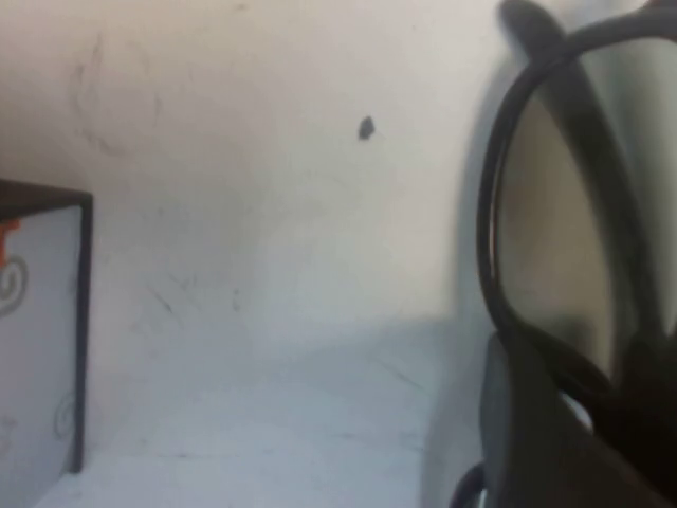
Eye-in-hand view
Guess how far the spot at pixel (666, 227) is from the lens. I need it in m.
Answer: The spot at pixel (666, 227) sits 0.127 m from the camera.
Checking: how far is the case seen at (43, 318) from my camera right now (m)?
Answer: Looking through the camera, the case seen at (43, 318) is about 0.135 m away.
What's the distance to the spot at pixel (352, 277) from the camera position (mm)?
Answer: The spot at pixel (352, 277) lies at roughly 140 mm from the camera.
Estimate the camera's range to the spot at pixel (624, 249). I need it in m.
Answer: The depth of the spot at pixel (624, 249) is 0.129 m.
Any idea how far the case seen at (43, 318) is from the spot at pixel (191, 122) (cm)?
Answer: In the real scene, the case seen at (43, 318) and the spot at pixel (191, 122) are separated by 5.1 cm, point to point.
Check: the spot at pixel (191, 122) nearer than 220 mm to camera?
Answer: Yes
